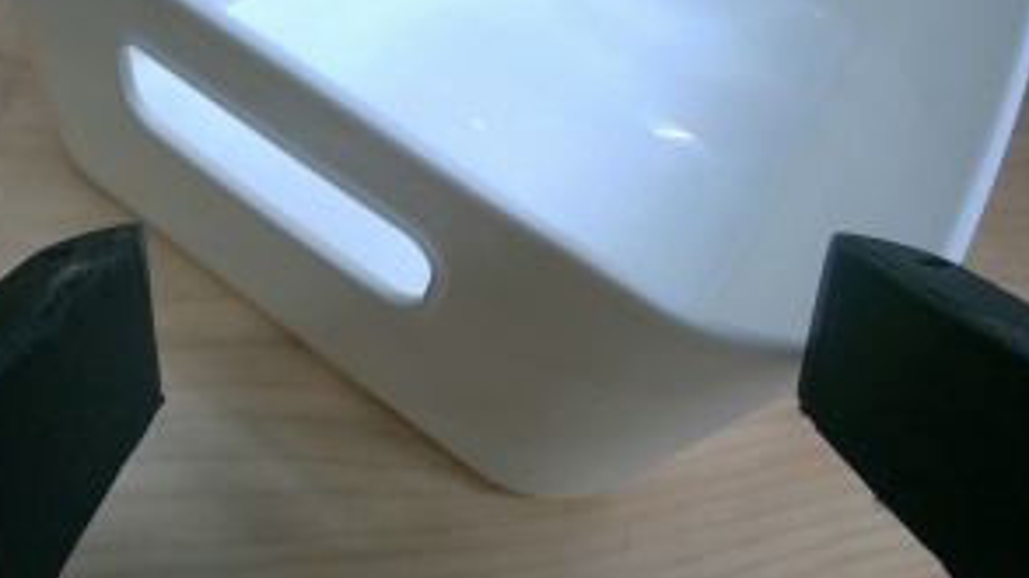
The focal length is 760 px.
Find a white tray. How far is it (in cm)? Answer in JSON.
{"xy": [505, 75], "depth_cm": 25.6}
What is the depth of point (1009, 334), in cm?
6.9
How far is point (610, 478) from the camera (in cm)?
16.5
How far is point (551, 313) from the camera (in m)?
0.121
